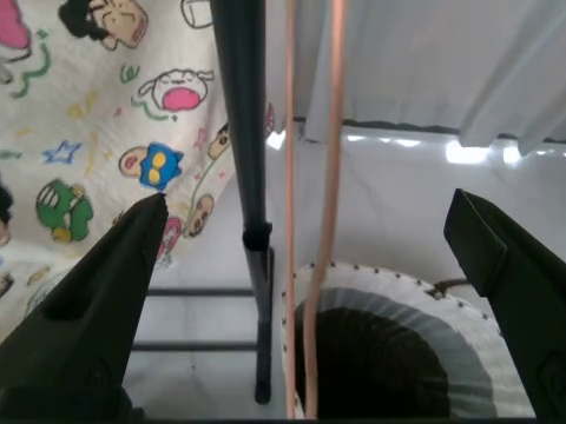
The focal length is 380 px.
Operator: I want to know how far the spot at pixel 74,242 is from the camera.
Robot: 300 mm.
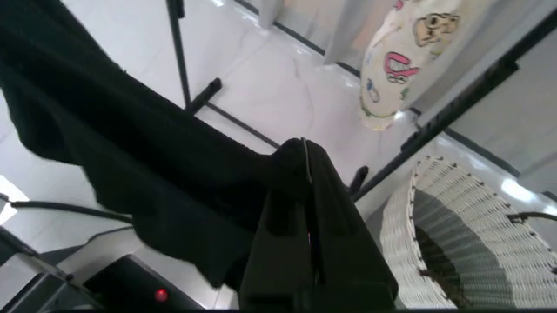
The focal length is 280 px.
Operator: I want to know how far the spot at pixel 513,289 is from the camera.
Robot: 717 mm.
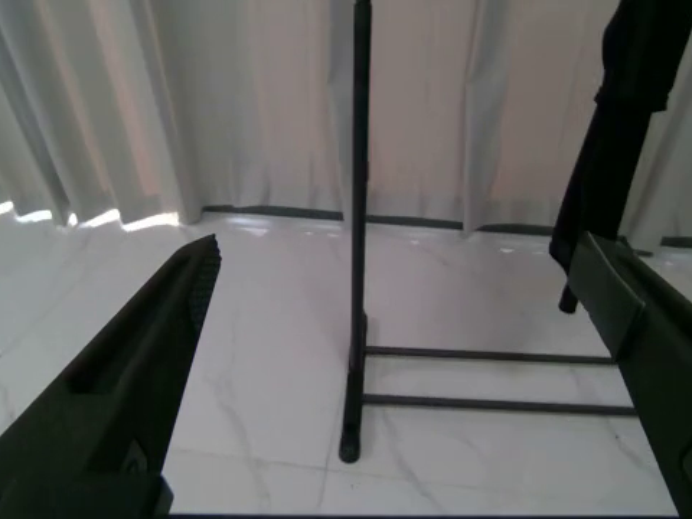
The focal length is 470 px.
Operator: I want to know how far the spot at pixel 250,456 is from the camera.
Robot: 889 mm.
